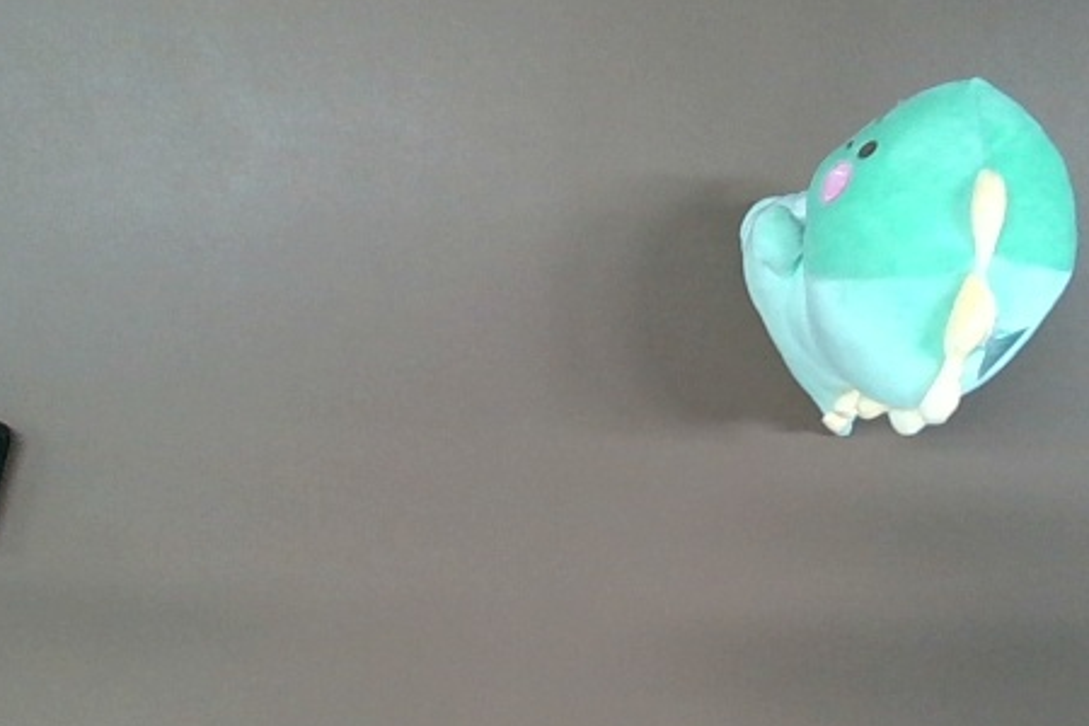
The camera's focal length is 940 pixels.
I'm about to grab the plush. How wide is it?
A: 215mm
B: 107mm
B
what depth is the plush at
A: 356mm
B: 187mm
A
